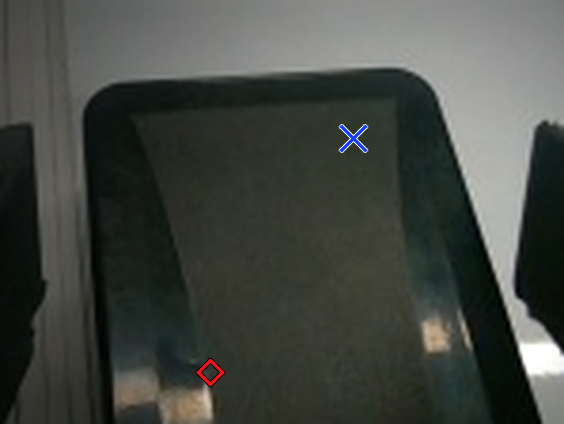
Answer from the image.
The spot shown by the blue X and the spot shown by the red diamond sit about 4 cm from each other.
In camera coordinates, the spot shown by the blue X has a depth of 11 cm.
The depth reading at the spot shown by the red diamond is 10 cm.
